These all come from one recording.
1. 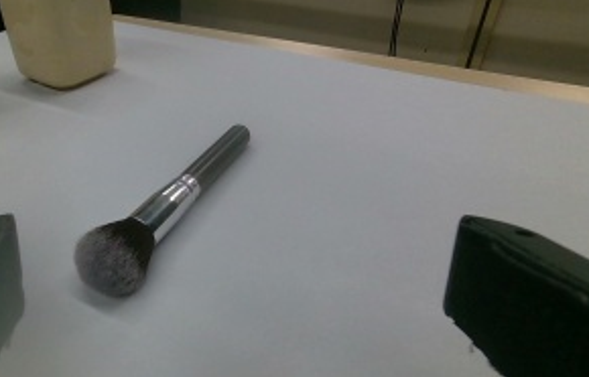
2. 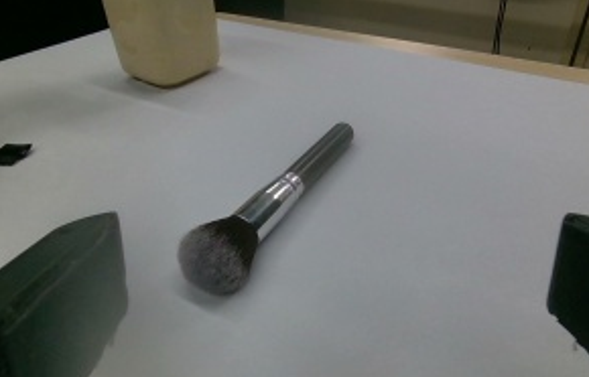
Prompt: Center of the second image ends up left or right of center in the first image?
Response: left

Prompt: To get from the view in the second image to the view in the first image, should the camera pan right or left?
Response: right

